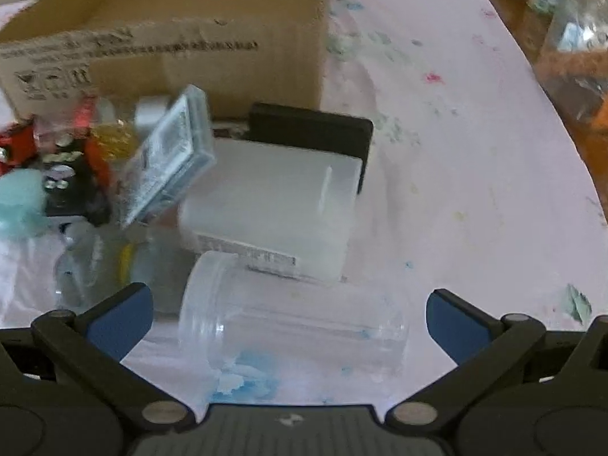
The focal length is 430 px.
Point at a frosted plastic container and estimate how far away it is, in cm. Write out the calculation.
Position in the image: (275, 205)
Edges: (187, 194), (352, 221)
Size in pixels = √((352 - 187)² + (221 - 194)²) = 167 px
Real size ≈ 8.0 cm
Depth = focal length · real size / size in pixels = 430 · 8.0 / 167 = 20.6 cm
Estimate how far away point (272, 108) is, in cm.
22.6
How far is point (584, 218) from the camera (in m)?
0.240
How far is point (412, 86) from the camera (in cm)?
32.1
